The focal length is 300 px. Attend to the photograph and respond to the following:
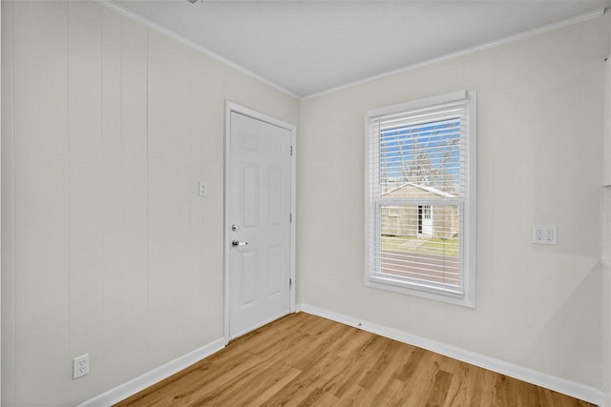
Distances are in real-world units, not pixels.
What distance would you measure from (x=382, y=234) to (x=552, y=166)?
1.36 metres

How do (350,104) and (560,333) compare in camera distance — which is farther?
(350,104)

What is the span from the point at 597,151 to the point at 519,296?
1.08 m

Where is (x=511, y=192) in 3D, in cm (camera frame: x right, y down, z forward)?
(150, -8, 217)

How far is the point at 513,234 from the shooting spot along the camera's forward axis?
7.11 ft

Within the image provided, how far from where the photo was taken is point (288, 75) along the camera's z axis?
2.85 metres

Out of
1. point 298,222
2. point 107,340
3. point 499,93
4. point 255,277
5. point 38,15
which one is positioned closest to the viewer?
point 38,15

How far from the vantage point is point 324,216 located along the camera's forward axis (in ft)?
10.6

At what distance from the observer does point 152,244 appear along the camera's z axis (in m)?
2.06

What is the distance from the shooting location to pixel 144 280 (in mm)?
2025

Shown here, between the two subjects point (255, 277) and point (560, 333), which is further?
point (255, 277)

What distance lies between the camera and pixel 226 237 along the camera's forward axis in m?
2.57

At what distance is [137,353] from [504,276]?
2.64 m

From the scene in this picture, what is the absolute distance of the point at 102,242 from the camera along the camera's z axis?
1809mm

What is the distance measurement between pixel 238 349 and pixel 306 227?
1.41 metres

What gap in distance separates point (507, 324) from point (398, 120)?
6.04ft

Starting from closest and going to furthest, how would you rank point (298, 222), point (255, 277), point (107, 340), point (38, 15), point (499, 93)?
point (38, 15)
point (107, 340)
point (499, 93)
point (255, 277)
point (298, 222)

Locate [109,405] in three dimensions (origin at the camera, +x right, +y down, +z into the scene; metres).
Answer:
(-1.20, 1.24, 1.83)

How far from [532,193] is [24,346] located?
3195mm

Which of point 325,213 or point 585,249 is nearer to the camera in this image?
point 585,249

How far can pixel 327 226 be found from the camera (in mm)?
3199

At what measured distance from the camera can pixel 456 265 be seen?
2422 mm

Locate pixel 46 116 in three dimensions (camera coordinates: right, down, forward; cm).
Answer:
(-138, -46, 158)
